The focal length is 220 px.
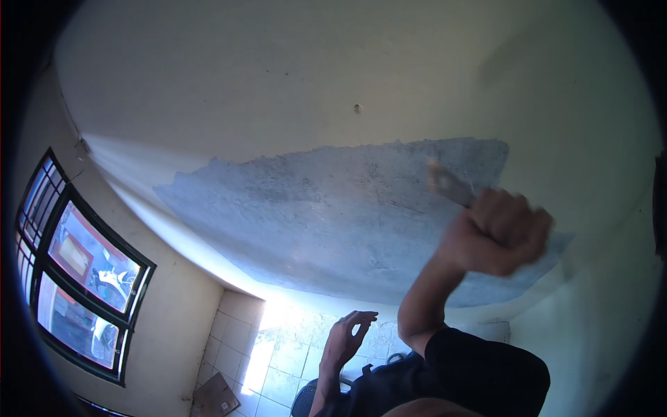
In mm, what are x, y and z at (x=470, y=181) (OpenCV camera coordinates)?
(216, -41, 310)

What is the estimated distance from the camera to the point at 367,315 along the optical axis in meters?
0.44

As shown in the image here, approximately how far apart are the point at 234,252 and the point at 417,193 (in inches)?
33.57

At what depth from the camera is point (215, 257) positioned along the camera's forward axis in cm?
106.3

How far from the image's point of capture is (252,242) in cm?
71.1

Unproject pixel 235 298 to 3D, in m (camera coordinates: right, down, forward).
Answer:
(-1.095, 0.949, 1.882)

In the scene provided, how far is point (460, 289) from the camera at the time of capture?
70.6 centimetres

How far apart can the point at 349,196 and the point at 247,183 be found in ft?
0.76

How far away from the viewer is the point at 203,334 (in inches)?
59.96

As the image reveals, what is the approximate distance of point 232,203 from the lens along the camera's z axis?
1.740 ft

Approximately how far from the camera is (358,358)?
130.2 centimetres

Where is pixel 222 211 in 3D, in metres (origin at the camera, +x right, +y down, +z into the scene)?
(-0.363, 0.014, 0.586)

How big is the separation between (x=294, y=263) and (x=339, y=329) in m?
0.42

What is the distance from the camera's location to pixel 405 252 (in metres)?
0.54

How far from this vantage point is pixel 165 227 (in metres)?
1.03
